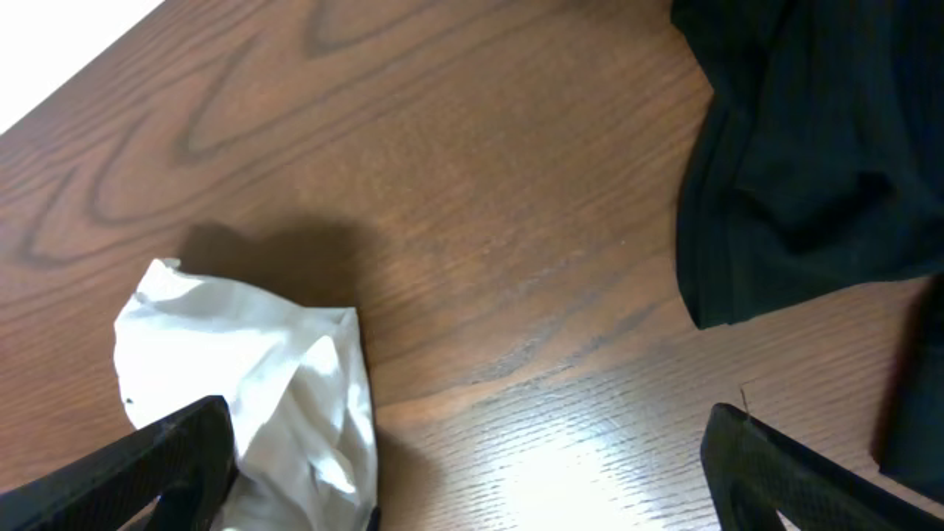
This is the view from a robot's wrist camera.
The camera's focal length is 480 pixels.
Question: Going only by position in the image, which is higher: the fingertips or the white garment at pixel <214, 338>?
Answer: the white garment at pixel <214, 338>

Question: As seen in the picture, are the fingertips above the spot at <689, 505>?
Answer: yes

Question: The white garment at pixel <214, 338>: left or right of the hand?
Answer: left

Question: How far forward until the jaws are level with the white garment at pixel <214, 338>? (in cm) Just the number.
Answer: 17.1

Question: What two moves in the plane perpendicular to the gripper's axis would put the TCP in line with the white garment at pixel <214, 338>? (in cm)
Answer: 15.5 left, then 9.1 down

